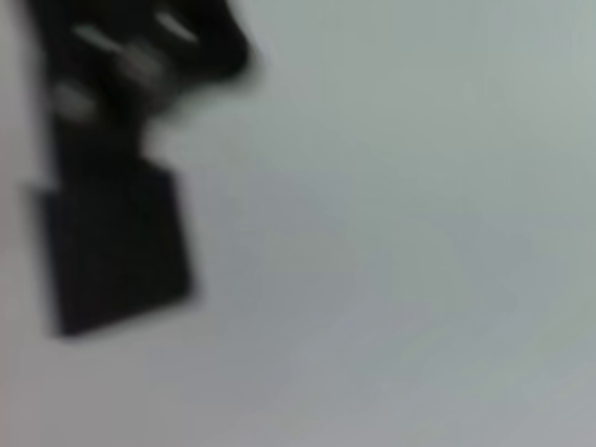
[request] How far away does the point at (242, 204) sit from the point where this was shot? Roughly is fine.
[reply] 31 cm
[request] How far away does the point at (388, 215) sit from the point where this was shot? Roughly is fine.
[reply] 30 cm
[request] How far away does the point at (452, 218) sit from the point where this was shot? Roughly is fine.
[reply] 30 cm
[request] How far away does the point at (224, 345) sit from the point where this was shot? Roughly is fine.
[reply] 30 cm
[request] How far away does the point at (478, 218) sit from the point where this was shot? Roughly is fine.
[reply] 30 cm
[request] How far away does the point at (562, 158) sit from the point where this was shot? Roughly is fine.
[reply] 30 cm
